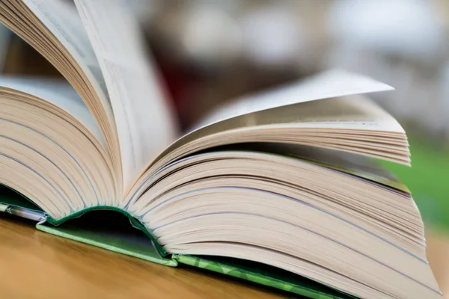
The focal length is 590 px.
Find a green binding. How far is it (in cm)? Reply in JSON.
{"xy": [118, 210], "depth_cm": 28.9}
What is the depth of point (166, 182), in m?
0.284
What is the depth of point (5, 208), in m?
0.305
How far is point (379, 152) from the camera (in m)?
0.256
